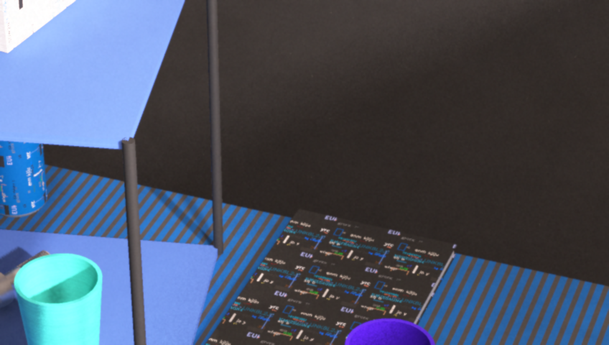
the spot at 355,122 distance from lens = 1.96 metres
the spot at 8,198 distance from lens = 1.64 metres
the spot at 57,91 distance from lens = 1.23 metres
the spot at 309,331 distance from lens = 1.50 metres
the spot at 252,123 distance from lens = 2.01 metres
the spot at 337,130 distance from lens = 1.98 metres
